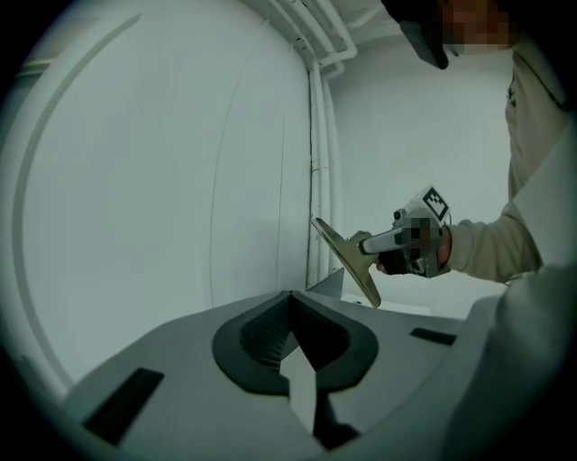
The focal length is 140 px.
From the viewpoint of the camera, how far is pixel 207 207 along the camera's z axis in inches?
13.73

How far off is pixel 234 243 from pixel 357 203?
81.9 centimetres

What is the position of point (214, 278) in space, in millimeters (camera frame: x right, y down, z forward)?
(-221, 150, 360)

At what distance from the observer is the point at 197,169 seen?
31.7 cm

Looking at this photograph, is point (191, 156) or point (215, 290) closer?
point (191, 156)

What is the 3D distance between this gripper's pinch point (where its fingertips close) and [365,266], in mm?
167

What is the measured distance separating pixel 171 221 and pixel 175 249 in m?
0.072

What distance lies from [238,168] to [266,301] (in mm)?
446

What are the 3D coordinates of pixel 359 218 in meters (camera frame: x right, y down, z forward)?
(0.480, -0.067, 0.864)

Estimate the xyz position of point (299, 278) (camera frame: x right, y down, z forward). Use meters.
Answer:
(0.062, 0.284, 0.733)

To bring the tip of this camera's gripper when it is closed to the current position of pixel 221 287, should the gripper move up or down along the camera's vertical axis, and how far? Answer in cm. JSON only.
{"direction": "down", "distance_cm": 13.2}

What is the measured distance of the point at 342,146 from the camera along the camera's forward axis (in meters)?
0.932

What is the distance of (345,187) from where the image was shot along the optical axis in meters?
0.915

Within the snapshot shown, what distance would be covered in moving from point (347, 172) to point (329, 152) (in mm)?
195

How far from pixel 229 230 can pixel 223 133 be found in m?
0.317

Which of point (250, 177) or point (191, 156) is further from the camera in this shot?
point (250, 177)

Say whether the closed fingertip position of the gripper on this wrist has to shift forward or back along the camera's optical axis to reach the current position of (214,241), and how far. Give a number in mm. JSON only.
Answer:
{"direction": "forward", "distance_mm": 255}

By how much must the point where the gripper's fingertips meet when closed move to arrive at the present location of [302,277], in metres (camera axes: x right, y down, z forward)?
(0.071, 0.234, 0.646)

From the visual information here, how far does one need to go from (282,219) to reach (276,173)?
208mm

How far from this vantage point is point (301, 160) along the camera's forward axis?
0.741 metres

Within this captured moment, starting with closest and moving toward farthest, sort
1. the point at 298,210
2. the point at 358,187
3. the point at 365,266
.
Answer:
1. the point at 365,266
2. the point at 298,210
3. the point at 358,187

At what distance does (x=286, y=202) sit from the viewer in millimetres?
633

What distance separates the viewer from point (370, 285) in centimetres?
20.9

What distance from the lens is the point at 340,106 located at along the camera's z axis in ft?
3.061

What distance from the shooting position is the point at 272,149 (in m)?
0.551

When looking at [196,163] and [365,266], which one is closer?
[365,266]

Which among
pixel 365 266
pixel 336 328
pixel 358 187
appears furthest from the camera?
pixel 358 187
